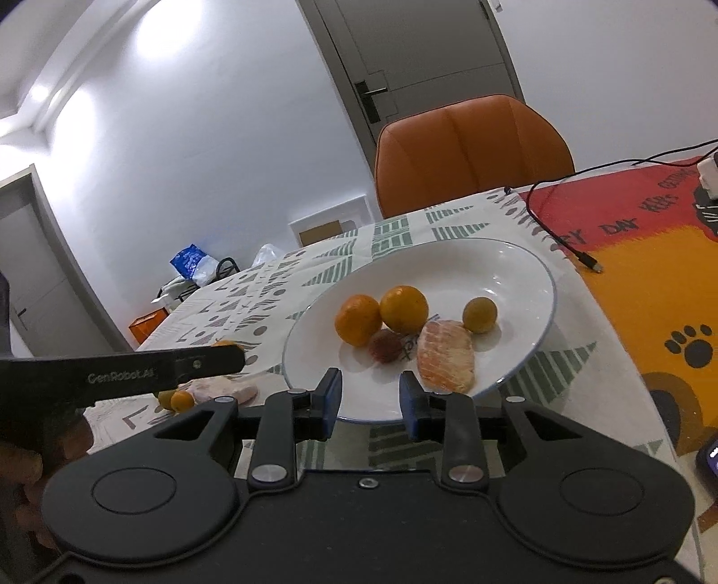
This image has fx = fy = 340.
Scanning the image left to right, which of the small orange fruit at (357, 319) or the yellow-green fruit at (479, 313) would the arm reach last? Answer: The yellow-green fruit
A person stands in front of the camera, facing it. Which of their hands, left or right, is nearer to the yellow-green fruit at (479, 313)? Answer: Left
